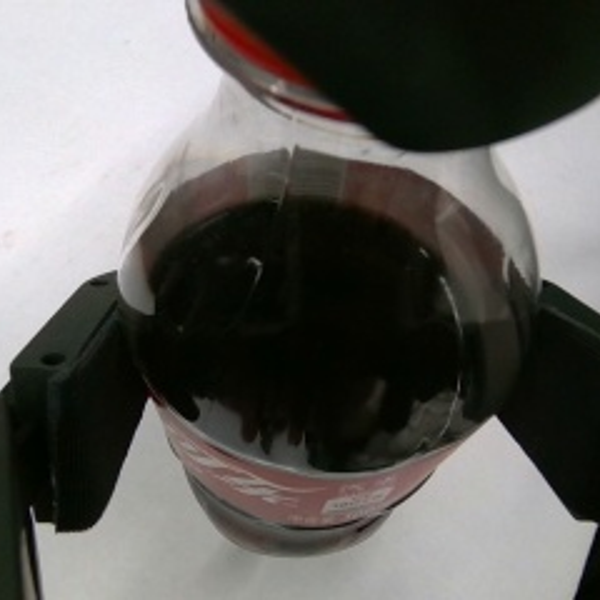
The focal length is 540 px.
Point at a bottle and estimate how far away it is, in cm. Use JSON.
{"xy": [328, 278], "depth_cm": 6.9}
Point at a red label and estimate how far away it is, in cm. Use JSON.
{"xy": [291, 498], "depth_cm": 8.6}
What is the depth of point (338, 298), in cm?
7.0
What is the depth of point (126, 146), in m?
0.29
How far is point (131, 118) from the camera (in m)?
0.30
